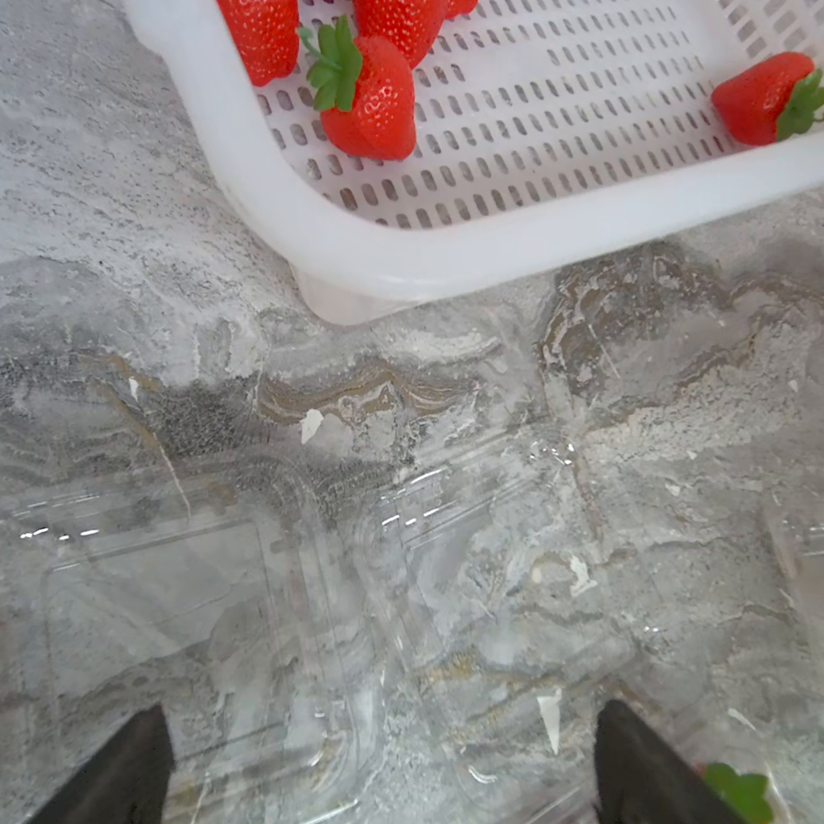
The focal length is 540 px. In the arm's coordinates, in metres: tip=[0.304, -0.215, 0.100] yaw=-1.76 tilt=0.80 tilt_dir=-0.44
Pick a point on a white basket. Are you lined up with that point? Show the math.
White basket: at (577, 152)
Spot straight below the gripper: (315, 670)
Error right in the image ~ 0.114 m
Error up in the image ~ 0.207 m
Image right, in the arm's axes = (cos(yaw), sin(yaw)) = (cos(-1.76), sin(-1.76)) = (-0.188, -0.982)
Image up, in the arm's axes = (-sin(yaw), cos(yaw)) = (0.982, -0.188)
Move = error right * image right + error up * image up = 0.114 * (-0.188, -0.982) + 0.207 * (0.982, -0.188) = (0.182, -0.151) m
Goal = tip + move = (0.304, -0.215) + (0.182, -0.151) = (0.486, -0.366) m
Length of the move = sqrt(0.182**2 + (-0.151)**2) = 0.236 m
Lined up (within 0.02 m)? 0.236 >= 0.02, so no
